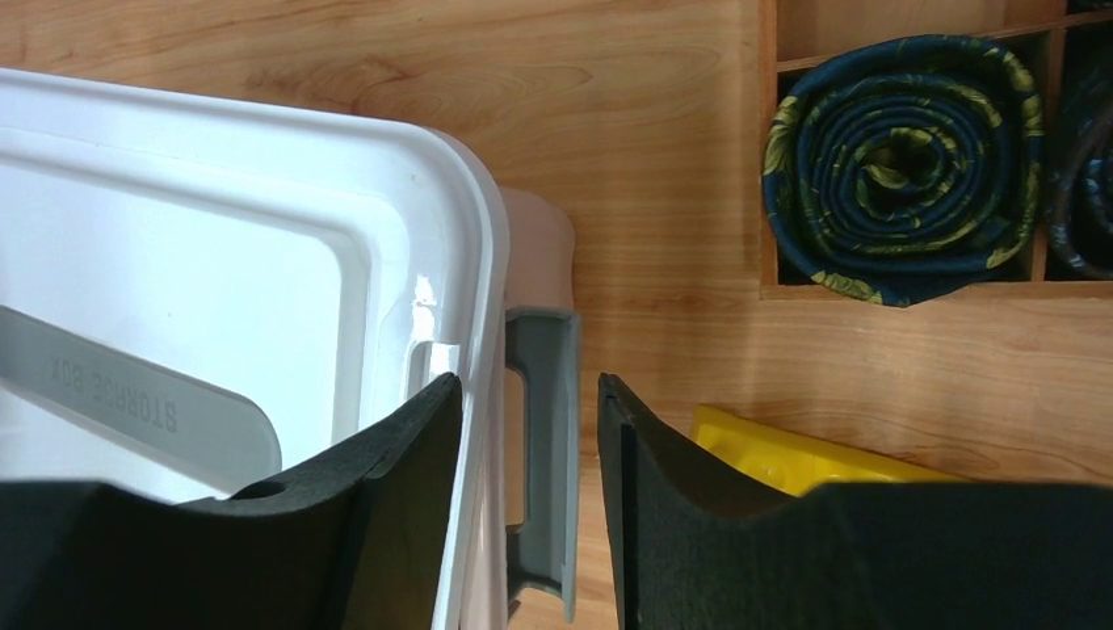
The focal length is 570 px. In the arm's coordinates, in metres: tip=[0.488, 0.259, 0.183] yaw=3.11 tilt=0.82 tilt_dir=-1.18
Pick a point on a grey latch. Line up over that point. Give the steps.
Grey latch: pixel (542, 328)
Spot straight below the gripper: (572, 361)
Gap right in the picture ≈ -0.012 m
Gap up in the picture ≈ 0.009 m
Picture right, in the arm's axes = (cos(yaw), sin(yaw)) = (cos(3.11), sin(3.11)) = (-1.000, 0.032)
Picture up, in the arm's axes = (-sin(yaw), cos(yaw)) = (-0.032, -1.000)
Move = gap right × picture right + gap up × picture up = -0.012 × (-1.000, 0.032) + 0.009 × (-0.032, -1.000) = (0.012, -0.009) m
Target = tip + move = (0.488, 0.259) + (0.012, -0.009) = (0.500, 0.250) m
Distance to move = √(0.012² + (-0.009)²) = 0.015 m
Lined up already (within 0.02 m)? 0.015 < 0.02, so yes
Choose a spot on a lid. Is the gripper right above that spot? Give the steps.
Lid: pixel (252, 248)
Spot straight below the gripper: (572, 361)
Gap right in the picture ≈ -0.089 m
Gap up in the picture ≈ 0.034 m
Picture right, in the arm's axes = (cos(yaw), sin(yaw)) = (cos(3.11), sin(3.11)) = (-1.000, 0.032)
Picture up, in the arm's axes = (-sin(yaw), cos(yaw)) = (-0.032, -1.000)
Move = gap right × picture right + gap up × picture up = -0.089 × (-1.000, 0.032) + 0.034 × (-0.032, -1.000) = (0.088, -0.037) m
Target = tip + move = (0.488, 0.259) + (0.088, -0.037) = (0.576, 0.222) m
Distance to move = √(0.088² + (-0.037)²) = 0.095 m
Lined up (within 0.02 m)? 0.095 ≥ 0.02, so no
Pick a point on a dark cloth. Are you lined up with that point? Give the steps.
Dark cloth: pixel (906, 147)
Spot straight below the gripper: (572, 361)
Gap right in the picture ≈ 0.098 m
Gap up in the picture ≈ 0.072 m
Picture right, in the arm's axes = (cos(yaw), sin(yaw)) = (cos(3.11), sin(3.11)) = (-1.000, 0.032)
Picture up, in the arm's axes = (-sin(yaw), cos(yaw)) = (-0.032, -1.000)
Move = gap right × picture right + gap up × picture up = 0.098 × (-1.000, 0.032) + 0.072 × (-0.032, -1.000) = (-0.100, -0.069) m
Target = tip + move = (0.488, 0.259) + (-0.100, -0.069) = (0.388, 0.190) m
Distance to move = √((-0.100)² + (-0.069)²) = 0.121 m
Lined up (within 0.02 m)? 0.121 ≥ 0.02, so no
